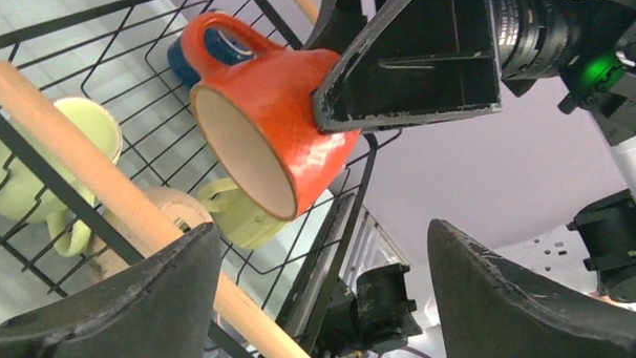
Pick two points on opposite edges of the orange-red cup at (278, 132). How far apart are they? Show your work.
Real size: about 7.5 cm
Endpoints: (250, 27), (300, 214)
Apparent size = sqrt((300 - 250)^2 + (214 - 27)^2) = 194 px
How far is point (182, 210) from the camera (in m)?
0.37
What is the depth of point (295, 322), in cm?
56.6
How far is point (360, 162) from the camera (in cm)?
71.4
